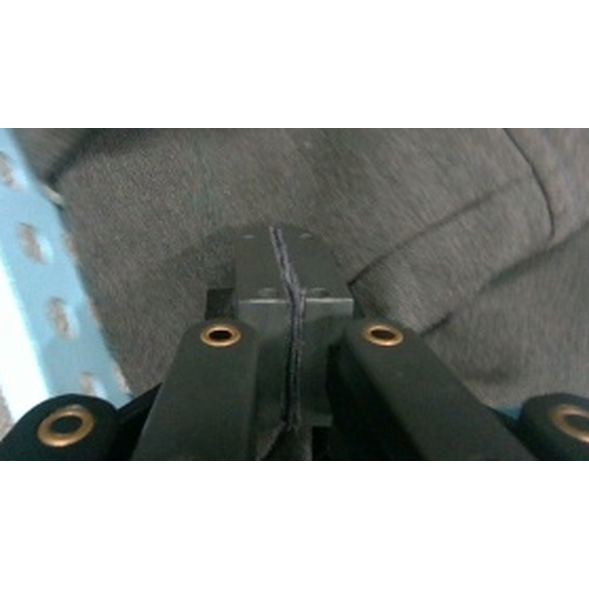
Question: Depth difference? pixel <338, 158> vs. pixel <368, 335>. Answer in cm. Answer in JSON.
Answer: {"estimate_cm": 7.6}

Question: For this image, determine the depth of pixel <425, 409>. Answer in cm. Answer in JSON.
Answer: {"estimate_cm": 6.4}

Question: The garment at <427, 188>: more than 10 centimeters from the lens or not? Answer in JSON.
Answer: {"estimate": true}

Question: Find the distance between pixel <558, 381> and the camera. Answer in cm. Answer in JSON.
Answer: {"estimate_cm": 17.0}

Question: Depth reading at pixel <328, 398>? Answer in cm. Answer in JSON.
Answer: {"estimate_cm": 9.2}

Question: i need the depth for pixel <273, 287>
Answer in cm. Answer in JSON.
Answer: {"estimate_cm": 9.2}

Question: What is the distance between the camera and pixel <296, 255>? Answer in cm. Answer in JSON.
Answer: {"estimate_cm": 10.8}

